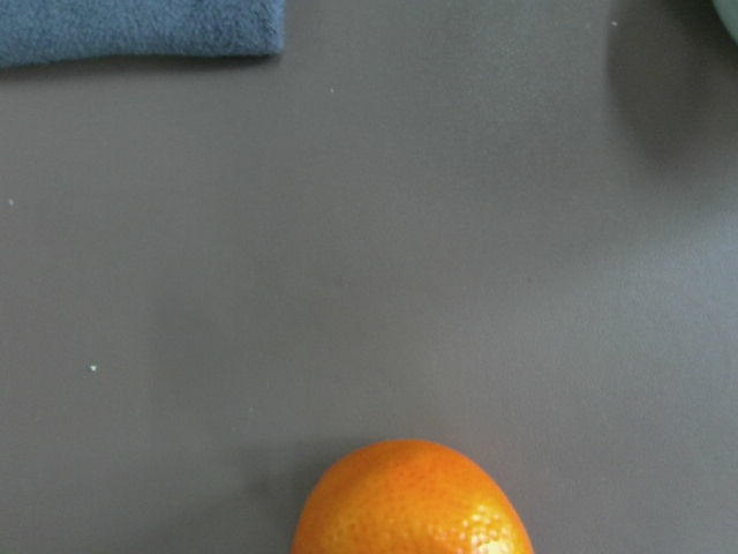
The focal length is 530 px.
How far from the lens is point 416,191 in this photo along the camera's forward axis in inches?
7.04

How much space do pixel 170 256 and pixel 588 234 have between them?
0.459 feet

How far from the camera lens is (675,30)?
0.584ft

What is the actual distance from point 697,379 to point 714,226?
0.050 m

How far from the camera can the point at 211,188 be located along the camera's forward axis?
182 millimetres

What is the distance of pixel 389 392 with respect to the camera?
174 mm

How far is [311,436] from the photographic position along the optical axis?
0.572ft

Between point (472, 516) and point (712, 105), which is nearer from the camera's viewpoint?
point (472, 516)

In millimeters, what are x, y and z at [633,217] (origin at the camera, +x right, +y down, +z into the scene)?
(86, -19, 175)

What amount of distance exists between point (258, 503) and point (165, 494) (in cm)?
3.1

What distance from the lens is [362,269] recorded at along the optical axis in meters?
0.178

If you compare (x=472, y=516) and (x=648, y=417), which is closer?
(x=472, y=516)

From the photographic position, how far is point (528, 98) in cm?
17.9

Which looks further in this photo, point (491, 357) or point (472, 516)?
point (491, 357)

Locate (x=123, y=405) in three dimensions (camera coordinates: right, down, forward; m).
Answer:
(-0.082, 0.044, 0.178)

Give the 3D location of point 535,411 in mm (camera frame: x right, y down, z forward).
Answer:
(53, 44, 172)

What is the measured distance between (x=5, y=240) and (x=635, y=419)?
219 millimetres

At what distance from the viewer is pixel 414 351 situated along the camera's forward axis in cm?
17.5

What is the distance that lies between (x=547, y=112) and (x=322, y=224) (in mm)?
84

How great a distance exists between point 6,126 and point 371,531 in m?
0.181

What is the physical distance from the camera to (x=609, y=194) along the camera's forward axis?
17.6cm
